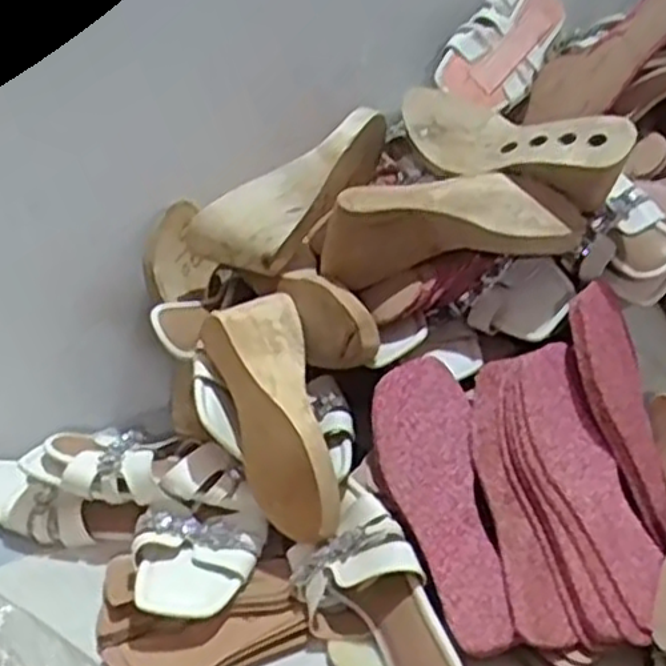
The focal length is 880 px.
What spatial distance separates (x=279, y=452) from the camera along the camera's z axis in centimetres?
70.4

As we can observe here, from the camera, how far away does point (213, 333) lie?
2.438ft

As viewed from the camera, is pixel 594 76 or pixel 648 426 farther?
pixel 594 76

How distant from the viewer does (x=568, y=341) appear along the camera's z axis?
719mm

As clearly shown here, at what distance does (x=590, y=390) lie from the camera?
70.6cm

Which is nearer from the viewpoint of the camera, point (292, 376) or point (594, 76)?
point (292, 376)

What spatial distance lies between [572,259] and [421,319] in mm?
141

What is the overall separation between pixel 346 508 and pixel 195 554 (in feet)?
0.431

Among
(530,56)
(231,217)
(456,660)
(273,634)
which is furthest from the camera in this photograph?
(530,56)

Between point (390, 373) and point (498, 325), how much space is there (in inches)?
4.30

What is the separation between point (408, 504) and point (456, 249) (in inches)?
8.68

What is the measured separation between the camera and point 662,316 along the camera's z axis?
77.0 cm

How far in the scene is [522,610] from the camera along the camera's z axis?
0.649m

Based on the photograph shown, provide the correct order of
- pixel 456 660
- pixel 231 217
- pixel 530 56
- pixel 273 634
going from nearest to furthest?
pixel 456 660 → pixel 273 634 → pixel 231 217 → pixel 530 56

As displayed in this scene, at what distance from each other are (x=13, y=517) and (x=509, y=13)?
0.665m

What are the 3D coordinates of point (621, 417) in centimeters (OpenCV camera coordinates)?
(23.7, 6.9, 70.7)

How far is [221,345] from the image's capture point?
73.8cm

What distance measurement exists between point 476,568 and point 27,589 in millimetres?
377

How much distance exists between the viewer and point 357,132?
800mm

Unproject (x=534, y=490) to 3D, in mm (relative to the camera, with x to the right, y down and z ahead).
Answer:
(161, 126, 691)

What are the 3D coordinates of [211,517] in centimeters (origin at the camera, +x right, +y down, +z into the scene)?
(-10.4, 15.8, 75.4)

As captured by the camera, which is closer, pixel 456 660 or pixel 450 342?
pixel 456 660

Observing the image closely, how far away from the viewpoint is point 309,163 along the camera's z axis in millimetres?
793
